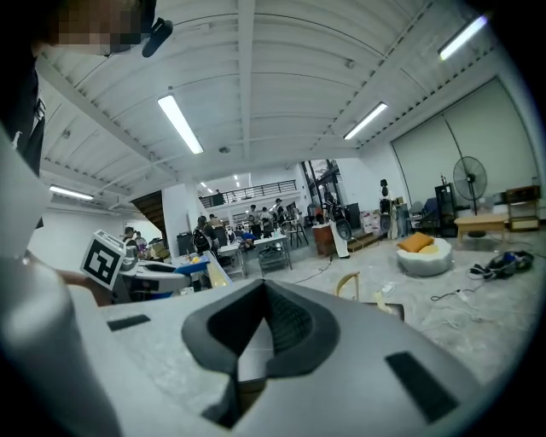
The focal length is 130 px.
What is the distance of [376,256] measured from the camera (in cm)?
204.2

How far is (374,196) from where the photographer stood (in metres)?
3.525

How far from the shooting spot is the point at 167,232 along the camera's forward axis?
282.9cm

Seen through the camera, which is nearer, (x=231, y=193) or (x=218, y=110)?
(x=218, y=110)

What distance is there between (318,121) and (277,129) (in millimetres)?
876

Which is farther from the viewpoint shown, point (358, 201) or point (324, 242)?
point (358, 201)

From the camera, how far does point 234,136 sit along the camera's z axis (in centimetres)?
222.3

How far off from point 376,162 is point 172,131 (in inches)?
208.35

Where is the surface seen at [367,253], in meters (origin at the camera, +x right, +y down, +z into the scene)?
(2.164, 0.770, 2.308)

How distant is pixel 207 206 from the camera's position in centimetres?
473.7

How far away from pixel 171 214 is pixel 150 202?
0.986 metres

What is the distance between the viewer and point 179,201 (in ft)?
11.754

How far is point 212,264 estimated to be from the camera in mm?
225

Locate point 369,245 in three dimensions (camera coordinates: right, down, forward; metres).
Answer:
(2.597, 0.686, 2.701)

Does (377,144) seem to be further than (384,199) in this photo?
Yes

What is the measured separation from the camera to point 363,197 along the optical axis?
4001 mm

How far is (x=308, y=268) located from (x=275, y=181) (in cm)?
374.3

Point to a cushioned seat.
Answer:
[424, 254]
